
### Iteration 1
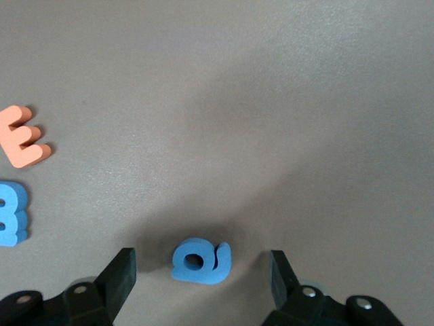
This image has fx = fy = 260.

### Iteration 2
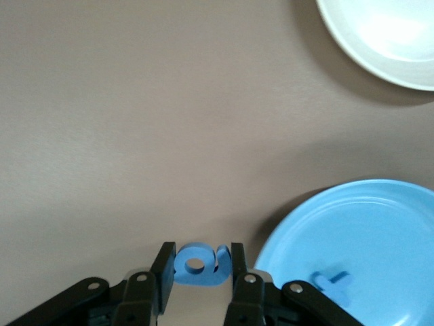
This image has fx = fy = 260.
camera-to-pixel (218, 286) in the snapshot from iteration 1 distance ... 157 mm
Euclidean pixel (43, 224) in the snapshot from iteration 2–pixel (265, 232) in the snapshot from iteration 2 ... 193 mm
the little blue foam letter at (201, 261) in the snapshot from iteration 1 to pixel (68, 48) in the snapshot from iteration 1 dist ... 143 mm
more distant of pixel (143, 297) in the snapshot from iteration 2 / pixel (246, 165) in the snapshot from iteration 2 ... pixel (246, 165) in the snapshot from iteration 2
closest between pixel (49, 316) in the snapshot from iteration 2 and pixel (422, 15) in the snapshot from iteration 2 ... pixel (49, 316) in the snapshot from iteration 2
